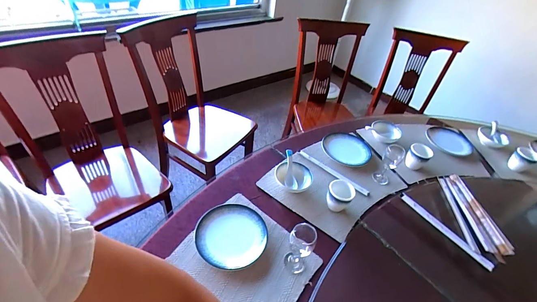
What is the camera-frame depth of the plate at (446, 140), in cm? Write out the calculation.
Opposite edges: (426, 130), (473, 151)
Actual size across the view ≈ 21.5 cm
Apparent size = sqrt((473 - 426)^2 + (151 - 130)^2) = 51 px
Focal length ≈ 270 px
Distance from the camera = focal length * actual size / apparent size = 270 * 21.5 / 51 = 113.8 cm
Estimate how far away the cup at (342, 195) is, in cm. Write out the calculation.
Opposite edges: (339, 179), (339, 212)
Actual size across the view ≈ 9.3 cm
Apparent size = 212 - 179 = 33 px
Distance from the camera = focal length * actual size / apparent size = 270 * 9.3 / 33 = 76.1 cm
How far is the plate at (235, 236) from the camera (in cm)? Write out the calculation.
Opposite edges: (194, 236), (267, 236)
Actual size across the view ≈ 18.6 cm
Apparent size = 267 - 194 = 73 px
Distance from the camera = focal length * actual size / apparent size = 270 * 18.6 / 73 = 68.8 cm
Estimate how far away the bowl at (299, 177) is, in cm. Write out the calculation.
Opposite edges: (274, 177), (312, 177)
Actual size across the view ≈ 11.7 cm
Apparent size = 312 - 274 = 38 px
Distance from the camera = focal length * actual size / apparent size = 270 * 11.7 / 38 = 83.1 cm
